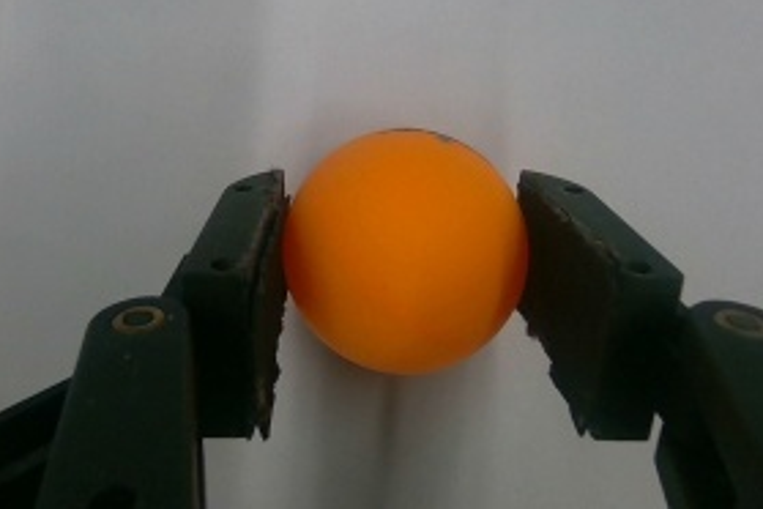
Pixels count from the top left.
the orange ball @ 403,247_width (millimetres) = 34
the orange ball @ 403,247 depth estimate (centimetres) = 7.5
